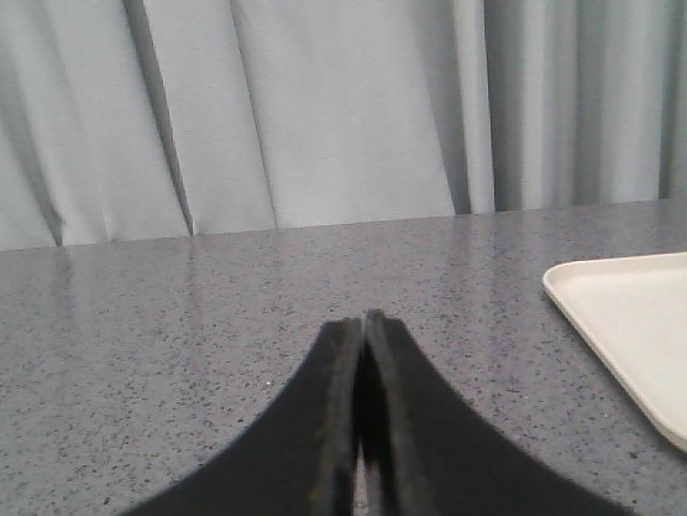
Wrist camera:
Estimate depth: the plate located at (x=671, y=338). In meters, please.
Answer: The depth is 0.345 meters.
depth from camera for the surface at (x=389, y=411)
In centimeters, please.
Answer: The surface at (x=389, y=411) sits about 8.4 centimeters away.
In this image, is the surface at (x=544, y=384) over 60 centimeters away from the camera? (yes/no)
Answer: no
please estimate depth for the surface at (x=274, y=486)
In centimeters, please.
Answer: 6.4 centimeters from the camera.
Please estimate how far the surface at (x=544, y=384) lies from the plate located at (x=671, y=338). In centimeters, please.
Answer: It comes to 8.9 centimeters.
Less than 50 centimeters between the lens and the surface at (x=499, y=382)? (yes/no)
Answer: yes
